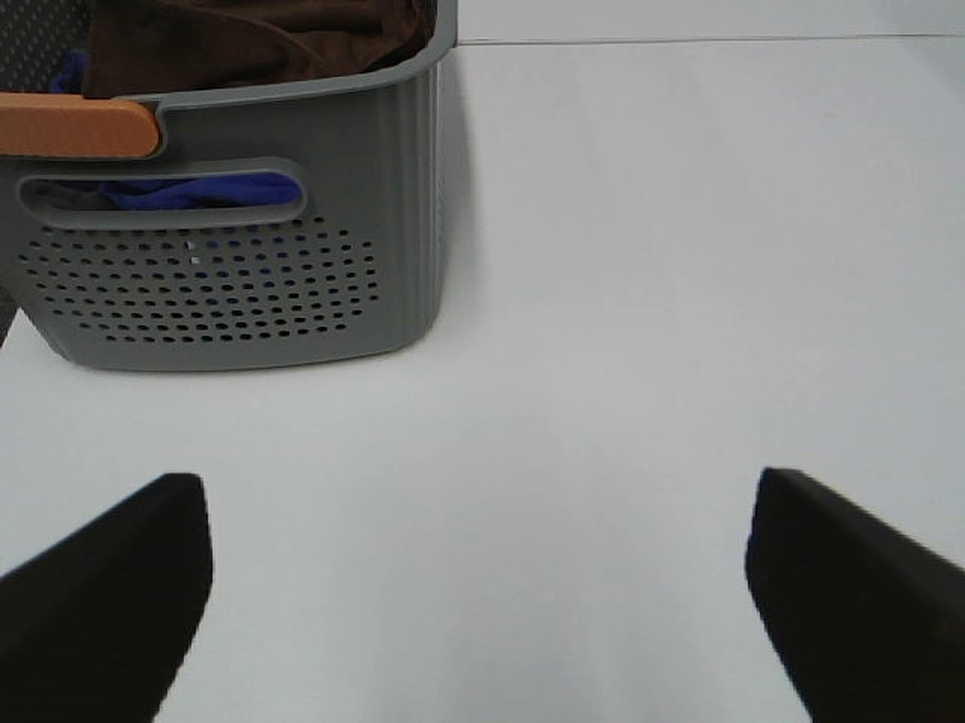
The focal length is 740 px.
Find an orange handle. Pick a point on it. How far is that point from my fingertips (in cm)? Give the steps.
Where the fingertips would meet: at (479, 524), depth ≈ 12.1 cm
Orange handle: at (74, 128), depth ≈ 29.2 cm
Ahead = object depth - fingertip depth = 29.2 - 12.1 = 17.1 cm
Right of the fingertips ≈ -15.7 cm
Down from the fingertips ≈ -11.0 cm
Distance = √(ahead² + right² + down²) = √(17.1² + (-15.7)² + (-11.0)²) = 25.7 cm
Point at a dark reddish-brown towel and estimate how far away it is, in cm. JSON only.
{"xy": [257, 32], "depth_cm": 44.7}
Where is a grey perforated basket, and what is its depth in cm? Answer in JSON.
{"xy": [226, 270], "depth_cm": 37.1}
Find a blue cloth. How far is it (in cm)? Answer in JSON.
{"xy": [195, 193], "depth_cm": 34.9}
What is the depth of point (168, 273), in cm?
36.9
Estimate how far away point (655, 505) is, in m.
0.393
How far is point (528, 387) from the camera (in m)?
0.442
